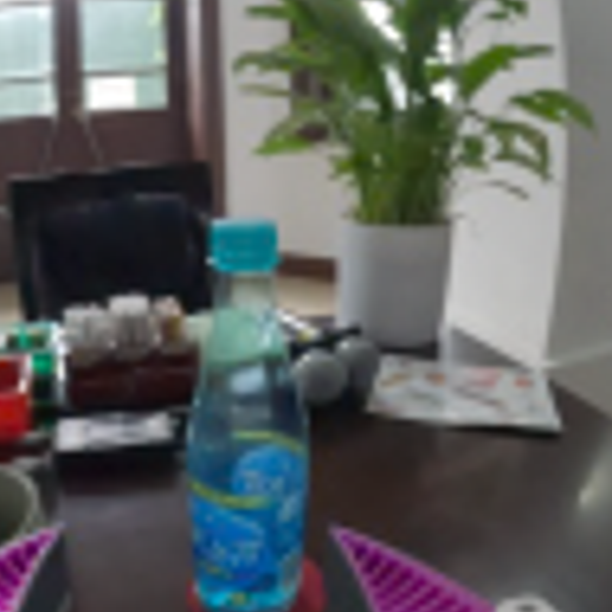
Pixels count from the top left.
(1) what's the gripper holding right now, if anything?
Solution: nothing, its fingers are apart
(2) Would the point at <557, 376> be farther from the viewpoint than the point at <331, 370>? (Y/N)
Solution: Y.
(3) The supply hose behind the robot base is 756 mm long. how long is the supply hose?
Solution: 756 mm
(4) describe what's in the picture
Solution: A dark table with a blue-labelled plastic bottle in front, a leafy plant in a white pot, a printed sheet and small containers behind it, and a dark chair in the background.
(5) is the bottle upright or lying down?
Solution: upright
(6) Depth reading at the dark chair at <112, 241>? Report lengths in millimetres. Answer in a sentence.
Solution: I'd estimate 1027 millimetres.
